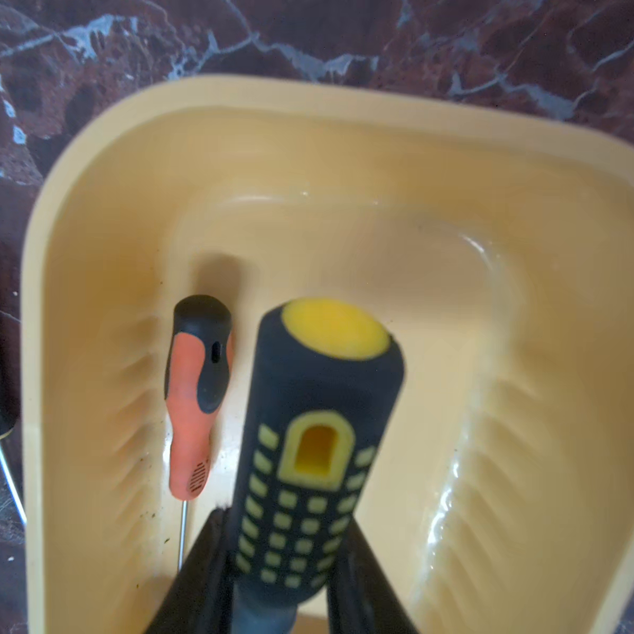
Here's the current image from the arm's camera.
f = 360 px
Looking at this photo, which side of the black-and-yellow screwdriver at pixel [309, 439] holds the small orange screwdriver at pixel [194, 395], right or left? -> Left.
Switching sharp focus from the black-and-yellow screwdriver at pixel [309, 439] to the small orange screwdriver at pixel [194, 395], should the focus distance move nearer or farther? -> Farther.
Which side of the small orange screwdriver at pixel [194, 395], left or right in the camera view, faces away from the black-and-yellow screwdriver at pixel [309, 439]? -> Left.
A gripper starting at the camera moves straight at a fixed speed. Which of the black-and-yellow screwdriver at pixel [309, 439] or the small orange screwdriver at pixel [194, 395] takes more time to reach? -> The small orange screwdriver.
